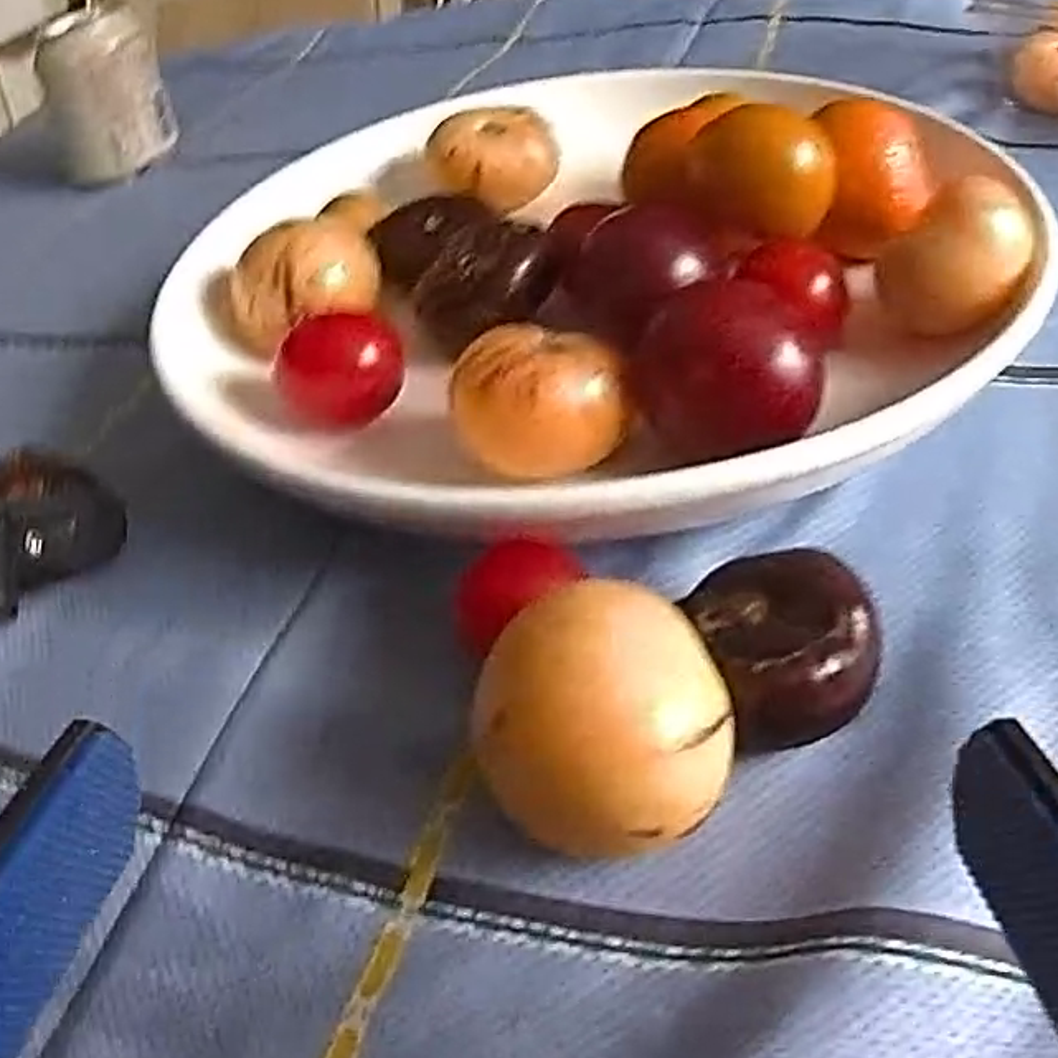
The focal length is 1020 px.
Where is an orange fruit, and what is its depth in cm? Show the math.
Location: (763, 172)
Edges: (690, 170), (836, 170)
Span in the image = 836 - 690 = 146 px
True span ≈ 3.8 cm
Depth = focal length * true span / span in the image = 1020 * 3.8 / 146 = 26.5 cm
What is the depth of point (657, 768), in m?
0.15
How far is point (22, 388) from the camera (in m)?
0.34
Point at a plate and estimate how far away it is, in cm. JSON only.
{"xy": [652, 500], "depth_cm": 18.2}
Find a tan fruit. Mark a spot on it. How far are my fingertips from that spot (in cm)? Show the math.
Where the fingertips would meet: pixel (547, 731), depth ≈ 12.9 cm
Tan fruit: pixel (598, 723), depth ≈ 14.8 cm
Forward = object depth - fingertip depth = 14.8 - 12.9 = 1.9 cm
Right of the fingertips ≈ 0.8 cm
Down from the fingertips ≈ 0.4 cm
Total distance = sqrt(forward^2 + right^2 + down^2) = sqrt(1.9^2 + 0.8^2 + 0.4^2) = 2.1 cm
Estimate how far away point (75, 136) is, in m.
0.48
